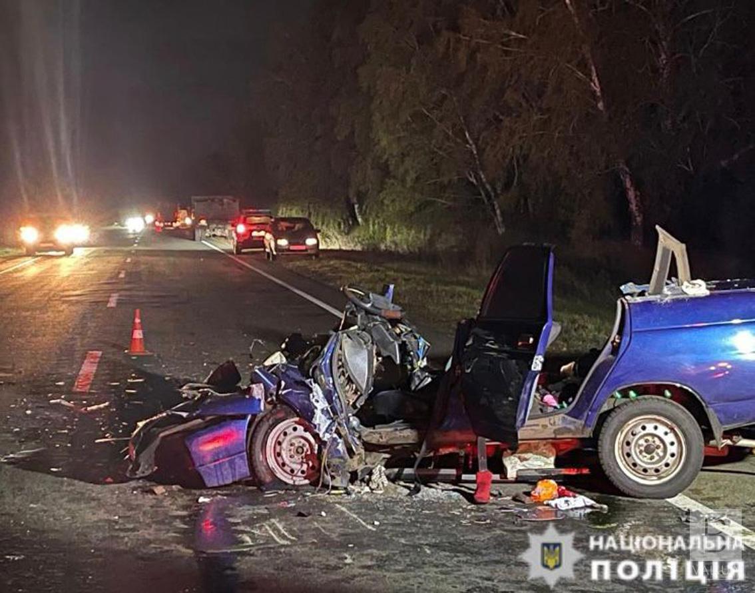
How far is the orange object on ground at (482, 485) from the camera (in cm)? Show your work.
Edges: (484, 470), (481, 504)
True size ~ 22.3 cm
Size in pixels = sqrt((484 - 481)**2 + (504 - 470)**2) = 34 px
Focal length ~ 1080 px
Depth = focal length * true size / size in pixels = 1080 * 22.3 / 34 = 708.4 cm
